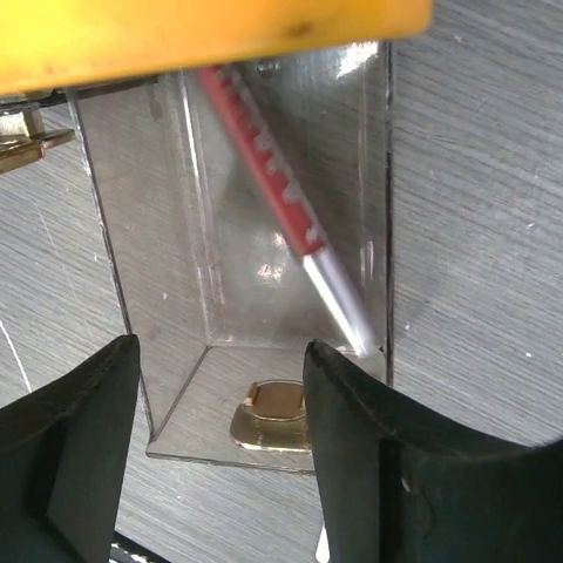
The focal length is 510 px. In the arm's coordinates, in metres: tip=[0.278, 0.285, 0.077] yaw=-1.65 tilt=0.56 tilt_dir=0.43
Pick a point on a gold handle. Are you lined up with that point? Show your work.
Gold handle: at (277, 413)
Where the gripper would land: (266, 273)
Gap right in the image ≈ 0.014 m
Gap up in the image ≈ -0.038 m
Image right, in the arm's axes = (cos(yaw), sin(yaw)) = (cos(-1.65), sin(-1.65)) = (-0.079, -0.997)
Image up, in the arm's axes = (-sin(yaw), cos(yaw)) = (0.997, -0.079)
Move = gap right × image right + gap up × image up = 0.014 × (-0.079, -0.997) + (-0.038) × (0.997, -0.079) = (-0.039, -0.011) m
Target = tip + move = (0.278, 0.285) + (-0.039, -0.011) = (0.239, 0.274) m
Distance to move = √((-0.039)² + (-0.011)²) = 0.041 m
Lined up (within 0.02 m)? 0.041 ≥ 0.02, so no
